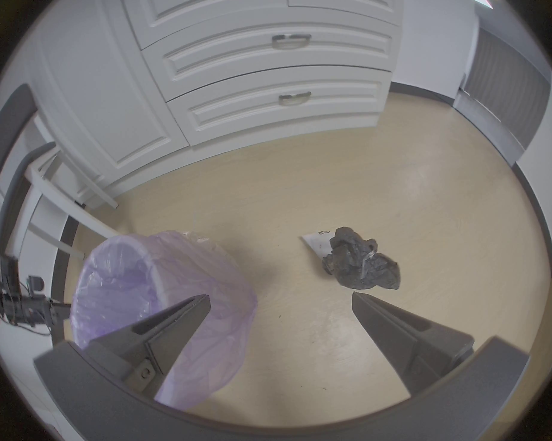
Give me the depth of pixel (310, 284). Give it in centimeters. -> 32.0 cm
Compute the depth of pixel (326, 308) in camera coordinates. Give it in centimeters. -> 29.0 cm
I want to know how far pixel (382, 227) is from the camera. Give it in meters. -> 0.358 m
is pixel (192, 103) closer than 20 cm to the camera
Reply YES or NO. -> NO
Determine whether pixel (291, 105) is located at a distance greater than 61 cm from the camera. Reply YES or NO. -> NO
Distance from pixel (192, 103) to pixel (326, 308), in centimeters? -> 65.9 cm
